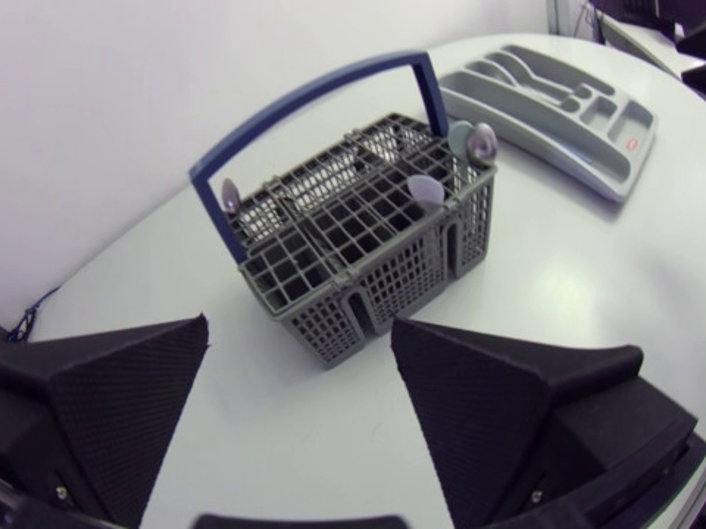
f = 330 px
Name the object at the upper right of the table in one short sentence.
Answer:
It is a grey cutlery tray with several compartments.
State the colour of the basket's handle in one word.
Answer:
Blue
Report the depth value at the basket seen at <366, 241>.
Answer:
24.6 cm
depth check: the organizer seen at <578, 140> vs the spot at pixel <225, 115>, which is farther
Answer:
the spot at pixel <225, 115>
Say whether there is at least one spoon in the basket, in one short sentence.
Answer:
Yes, there are spoons in the basket.
